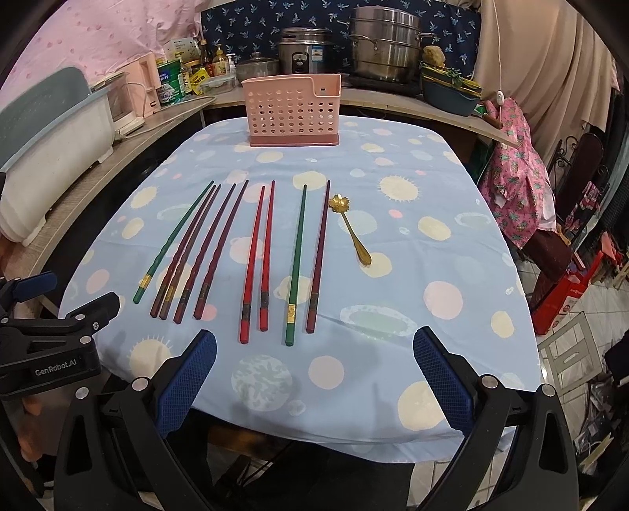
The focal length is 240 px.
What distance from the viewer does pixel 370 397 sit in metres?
0.18

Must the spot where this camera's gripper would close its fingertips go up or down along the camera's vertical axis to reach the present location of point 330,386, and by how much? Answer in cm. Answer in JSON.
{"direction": "down", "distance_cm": 6.5}

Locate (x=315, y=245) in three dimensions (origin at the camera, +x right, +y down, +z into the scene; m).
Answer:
(-0.001, -0.021, 0.280)

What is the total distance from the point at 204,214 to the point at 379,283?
25.6 cm

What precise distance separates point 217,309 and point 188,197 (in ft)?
0.74

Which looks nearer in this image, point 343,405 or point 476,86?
point 343,405

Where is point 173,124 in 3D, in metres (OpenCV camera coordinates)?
(-0.378, -0.370, 0.487)

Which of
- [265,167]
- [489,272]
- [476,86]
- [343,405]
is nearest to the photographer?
[343,405]

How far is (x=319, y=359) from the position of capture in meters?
0.20

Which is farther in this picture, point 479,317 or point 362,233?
point 362,233

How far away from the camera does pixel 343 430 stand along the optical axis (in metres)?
0.16

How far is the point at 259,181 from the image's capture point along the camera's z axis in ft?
1.20

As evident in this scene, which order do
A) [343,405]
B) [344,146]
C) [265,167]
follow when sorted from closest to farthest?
[343,405] < [265,167] < [344,146]

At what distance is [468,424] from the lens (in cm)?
5.5

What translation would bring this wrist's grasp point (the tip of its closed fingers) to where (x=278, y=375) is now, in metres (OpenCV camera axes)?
(-0.033, 0.057, 0.060)

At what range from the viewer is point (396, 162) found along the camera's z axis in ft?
1.33

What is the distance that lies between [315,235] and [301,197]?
0.08m

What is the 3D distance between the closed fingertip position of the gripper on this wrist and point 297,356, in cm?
8.6

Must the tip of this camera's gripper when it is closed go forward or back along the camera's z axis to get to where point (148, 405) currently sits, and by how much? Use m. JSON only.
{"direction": "back", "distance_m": 0.073}

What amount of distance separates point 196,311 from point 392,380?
0.649ft

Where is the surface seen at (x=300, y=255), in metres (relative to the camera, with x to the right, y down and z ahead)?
(-0.017, -0.010, 0.269)

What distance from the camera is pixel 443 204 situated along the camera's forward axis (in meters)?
0.33

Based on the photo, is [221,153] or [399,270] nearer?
[399,270]

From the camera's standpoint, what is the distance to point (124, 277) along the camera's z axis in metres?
0.25

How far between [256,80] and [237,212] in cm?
26.9

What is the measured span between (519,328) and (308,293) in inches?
9.75

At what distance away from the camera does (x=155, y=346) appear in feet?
0.66
